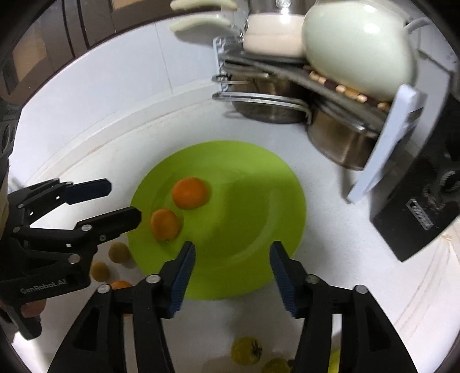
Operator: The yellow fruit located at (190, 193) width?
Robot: That'd be about 4.4 cm.
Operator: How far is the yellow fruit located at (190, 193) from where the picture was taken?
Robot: Depth: 20.1 cm.
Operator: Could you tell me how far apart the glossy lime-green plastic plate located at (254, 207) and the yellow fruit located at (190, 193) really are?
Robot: approx 7.7 cm
